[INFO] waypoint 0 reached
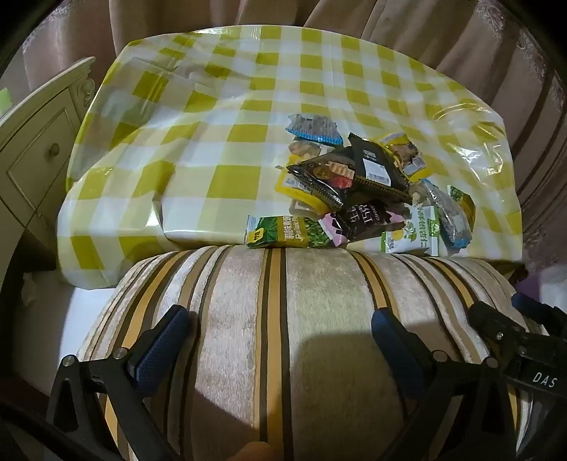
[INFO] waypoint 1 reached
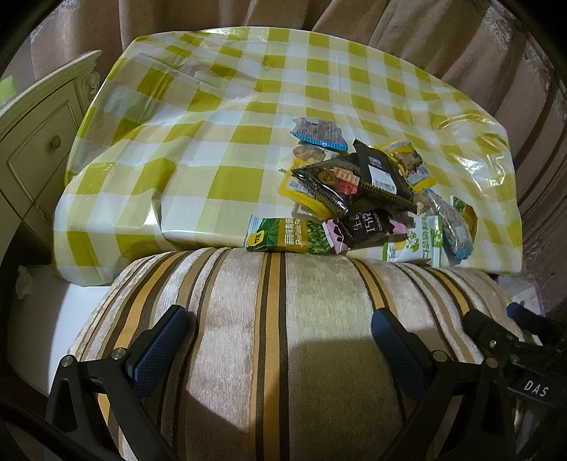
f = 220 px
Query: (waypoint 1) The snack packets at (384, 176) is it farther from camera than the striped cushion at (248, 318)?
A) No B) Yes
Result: B
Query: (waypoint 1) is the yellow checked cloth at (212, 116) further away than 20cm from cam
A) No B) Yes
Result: B
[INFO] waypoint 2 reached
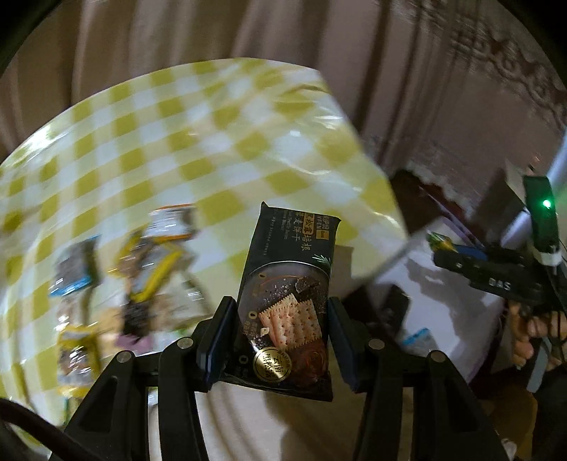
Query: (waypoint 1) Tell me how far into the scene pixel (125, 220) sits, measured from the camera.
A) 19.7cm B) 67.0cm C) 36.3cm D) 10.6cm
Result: A
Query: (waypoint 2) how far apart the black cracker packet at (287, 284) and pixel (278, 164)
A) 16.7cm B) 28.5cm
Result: B
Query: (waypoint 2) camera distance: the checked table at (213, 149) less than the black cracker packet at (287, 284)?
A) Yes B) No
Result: B
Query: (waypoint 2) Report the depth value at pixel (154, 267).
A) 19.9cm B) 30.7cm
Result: A
